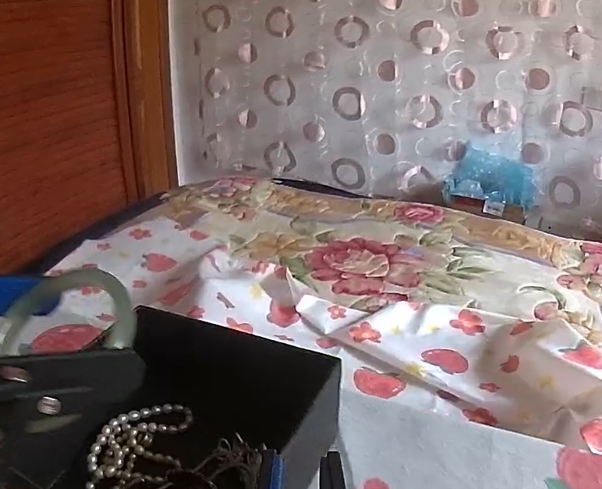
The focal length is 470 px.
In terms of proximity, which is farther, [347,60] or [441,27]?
[347,60]

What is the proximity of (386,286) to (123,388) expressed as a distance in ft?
2.82

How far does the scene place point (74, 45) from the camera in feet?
3.43

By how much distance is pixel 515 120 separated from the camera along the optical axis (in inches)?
69.80

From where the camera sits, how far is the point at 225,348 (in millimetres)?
238

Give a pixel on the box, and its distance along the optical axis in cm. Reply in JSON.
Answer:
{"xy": [241, 361], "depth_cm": 23.5}

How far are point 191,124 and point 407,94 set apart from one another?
105.2 cm

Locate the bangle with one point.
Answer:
[50, 293]

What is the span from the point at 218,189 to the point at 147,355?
1177 mm

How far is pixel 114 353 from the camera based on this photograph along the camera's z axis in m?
0.14

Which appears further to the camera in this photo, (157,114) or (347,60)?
(157,114)

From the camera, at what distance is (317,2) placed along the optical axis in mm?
1858

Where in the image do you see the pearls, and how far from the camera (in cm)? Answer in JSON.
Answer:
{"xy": [131, 439], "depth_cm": 22.5}

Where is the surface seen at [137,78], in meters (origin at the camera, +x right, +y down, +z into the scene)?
(-0.468, -0.508, 1.284)

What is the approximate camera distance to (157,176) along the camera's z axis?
2.27 m

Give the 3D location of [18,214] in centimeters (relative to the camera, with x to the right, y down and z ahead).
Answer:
(-65.8, -10.3, 97.5)

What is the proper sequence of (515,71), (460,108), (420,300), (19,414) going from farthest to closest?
1. (460,108)
2. (515,71)
3. (420,300)
4. (19,414)

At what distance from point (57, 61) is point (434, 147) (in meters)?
1.48

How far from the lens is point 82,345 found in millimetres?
324

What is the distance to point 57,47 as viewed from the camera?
3.265ft
